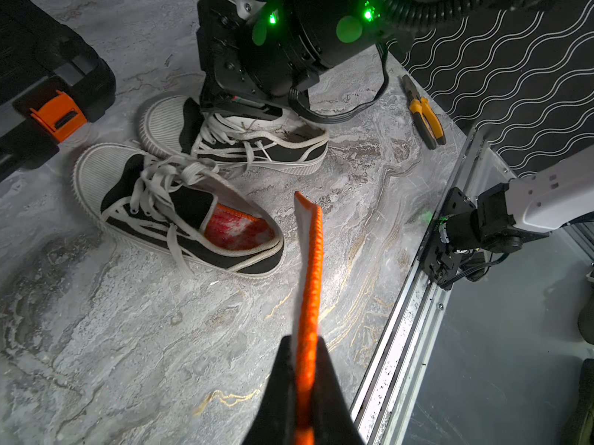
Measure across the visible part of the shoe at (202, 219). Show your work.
Real span: about 24.5 cm
Edge pixels: (82, 154), (280, 262)
Span in the image = sqrt((280 - 82)^2 + (262 - 154)^2) = 226 px
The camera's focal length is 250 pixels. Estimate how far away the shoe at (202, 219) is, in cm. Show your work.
Distance from the camera = focal length * real span / span in the image = 250 * 24.5 / 226 = 27.1 cm
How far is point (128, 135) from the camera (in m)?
0.32
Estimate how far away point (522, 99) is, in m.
0.53
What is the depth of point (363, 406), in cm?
33.8
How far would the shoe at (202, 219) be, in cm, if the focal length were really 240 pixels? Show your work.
Distance from the camera = focal length * real span / span in the image = 240 * 24.5 / 226 = 26.0 cm
